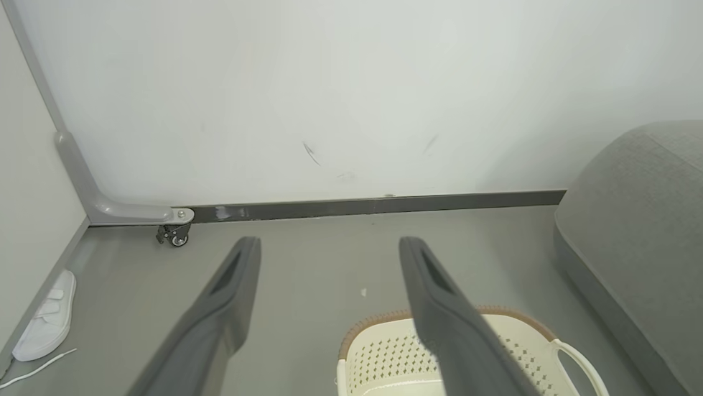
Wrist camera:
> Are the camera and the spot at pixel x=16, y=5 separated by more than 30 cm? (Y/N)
Y
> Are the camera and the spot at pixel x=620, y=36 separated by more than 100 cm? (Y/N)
N
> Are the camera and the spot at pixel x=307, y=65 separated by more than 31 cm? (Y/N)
Y
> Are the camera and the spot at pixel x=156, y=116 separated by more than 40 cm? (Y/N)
Y
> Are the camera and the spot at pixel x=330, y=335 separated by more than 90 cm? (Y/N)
N
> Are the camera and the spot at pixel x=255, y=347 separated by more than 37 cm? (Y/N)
Y
